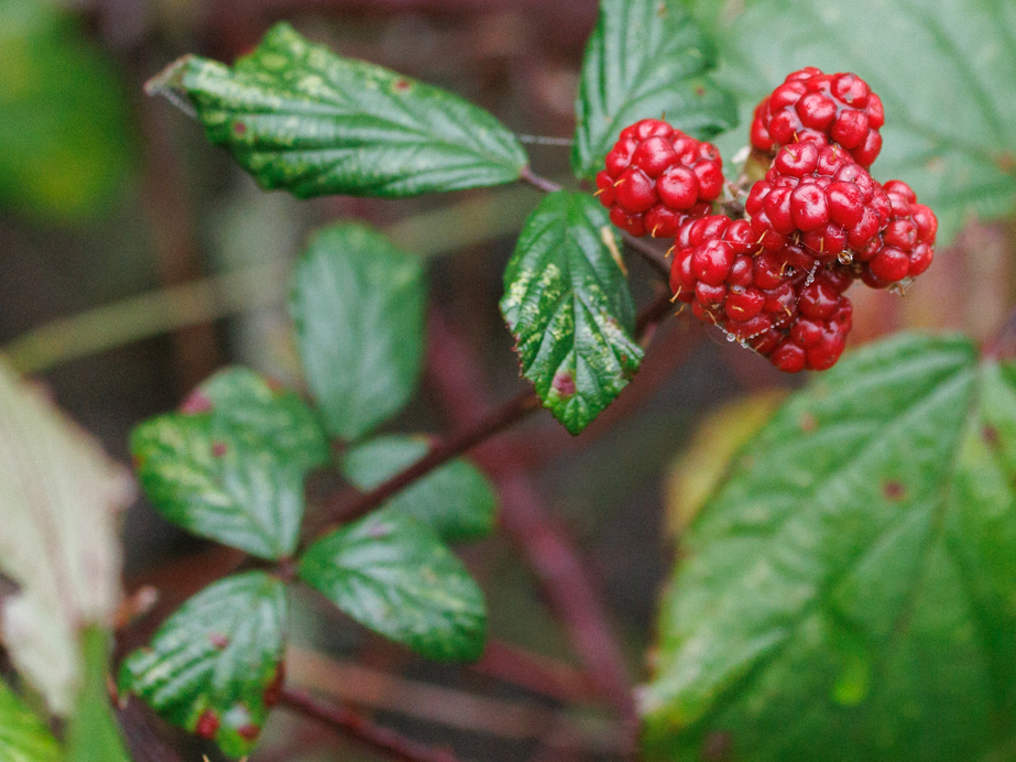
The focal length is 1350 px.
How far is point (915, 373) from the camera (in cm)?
19.1
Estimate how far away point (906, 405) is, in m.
0.189
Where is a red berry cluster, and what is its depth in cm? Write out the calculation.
Pixel: (779, 221)
Endpoints: (600, 193), (932, 241)
Span in the image = √((932 − 600)² + (241 − 193)²) = 335 px
Real span ≈ 3.0 cm
Distance = focal length × real span / span in the image = 1350 × 3.0 / 335 = 12.1 cm
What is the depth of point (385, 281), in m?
0.181
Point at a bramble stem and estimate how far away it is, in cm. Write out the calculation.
Pixel: (452, 447)
Endpoints: (303, 542), (673, 305)
Span in the image = √((673 − 303)² + (542 − 305)²) = 439 px
Real span ≈ 4.6 cm
Distance = focal length × real span / span in the image = 1350 × 4.6 / 439 = 14.1 cm
